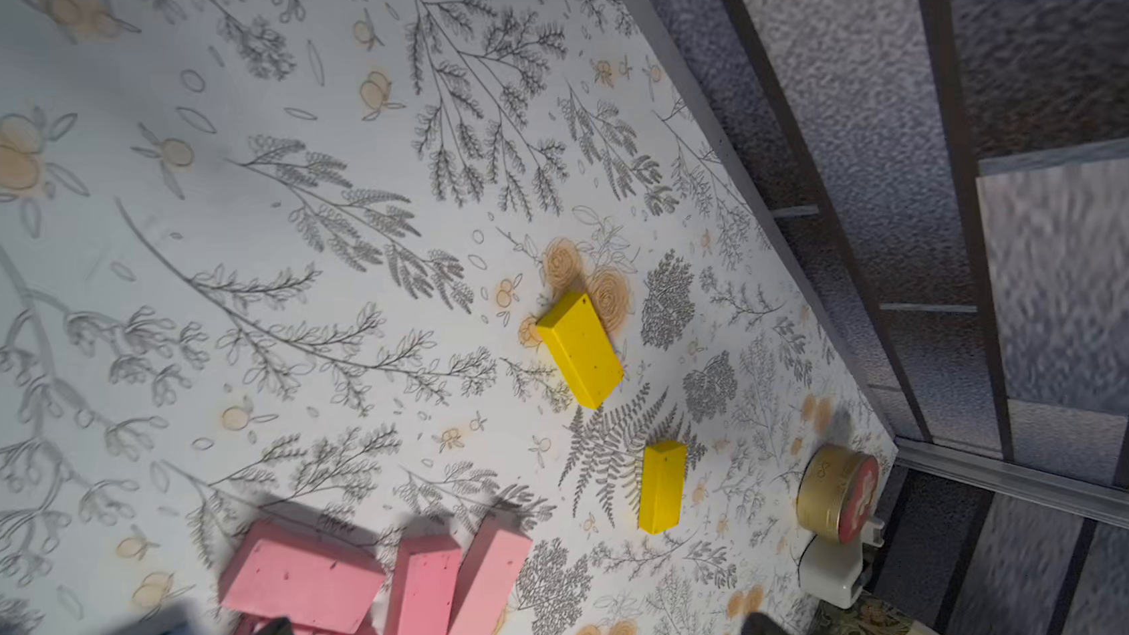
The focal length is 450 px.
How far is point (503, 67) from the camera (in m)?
0.211
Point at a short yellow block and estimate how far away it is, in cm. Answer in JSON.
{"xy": [569, 327], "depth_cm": 24.5}
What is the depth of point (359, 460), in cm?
20.8
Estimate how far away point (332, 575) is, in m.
0.195
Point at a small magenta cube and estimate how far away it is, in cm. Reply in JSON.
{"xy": [302, 577], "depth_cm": 18.8}
